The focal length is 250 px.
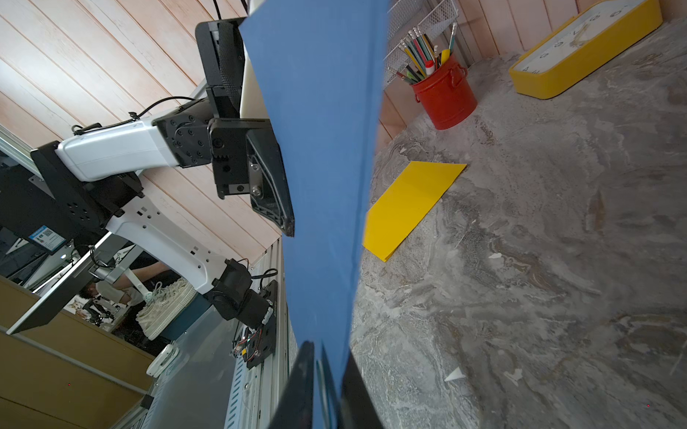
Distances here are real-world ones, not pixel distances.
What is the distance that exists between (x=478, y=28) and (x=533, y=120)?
0.346 meters

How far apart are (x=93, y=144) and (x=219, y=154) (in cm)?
25.6

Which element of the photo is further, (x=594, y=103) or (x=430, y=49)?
(x=430, y=49)

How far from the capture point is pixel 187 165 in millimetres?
287

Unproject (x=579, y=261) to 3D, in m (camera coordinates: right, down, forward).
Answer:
(0.217, 0.040, 0.246)

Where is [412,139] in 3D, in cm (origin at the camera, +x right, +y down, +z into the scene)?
(17.0, -17.9, 63.9)

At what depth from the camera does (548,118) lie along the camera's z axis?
1.257 feet

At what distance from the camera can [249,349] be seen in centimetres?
49.4

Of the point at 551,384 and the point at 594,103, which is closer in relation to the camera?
the point at 551,384

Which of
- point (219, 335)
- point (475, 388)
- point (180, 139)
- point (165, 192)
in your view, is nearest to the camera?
point (475, 388)

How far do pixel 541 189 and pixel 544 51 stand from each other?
0.836 ft

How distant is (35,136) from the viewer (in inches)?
23.50

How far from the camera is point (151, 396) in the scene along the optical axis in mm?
680

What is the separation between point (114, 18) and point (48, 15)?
0.142 m

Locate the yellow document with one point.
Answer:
(407, 206)

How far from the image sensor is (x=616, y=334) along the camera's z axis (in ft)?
0.662

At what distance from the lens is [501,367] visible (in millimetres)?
231

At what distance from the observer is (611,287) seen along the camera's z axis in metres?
0.220
